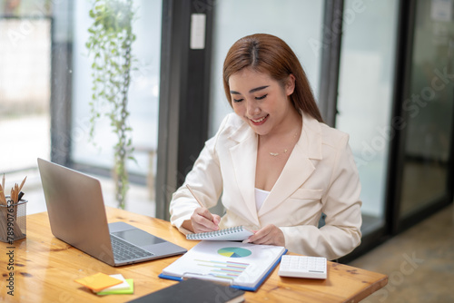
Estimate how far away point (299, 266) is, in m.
1.360
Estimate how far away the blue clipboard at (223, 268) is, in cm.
130.2
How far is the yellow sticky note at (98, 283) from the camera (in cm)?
125.3
